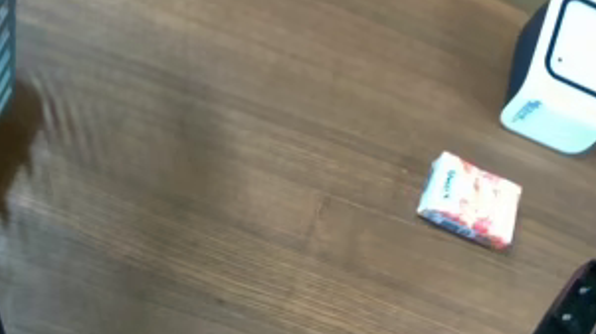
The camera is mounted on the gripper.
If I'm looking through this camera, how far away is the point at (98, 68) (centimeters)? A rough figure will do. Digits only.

50

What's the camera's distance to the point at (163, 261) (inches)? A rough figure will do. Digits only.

18

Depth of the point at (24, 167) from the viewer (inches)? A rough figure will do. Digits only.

18

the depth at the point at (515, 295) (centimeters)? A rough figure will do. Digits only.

52

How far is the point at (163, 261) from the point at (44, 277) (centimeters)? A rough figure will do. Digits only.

8

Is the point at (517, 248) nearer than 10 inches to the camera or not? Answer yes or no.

No.

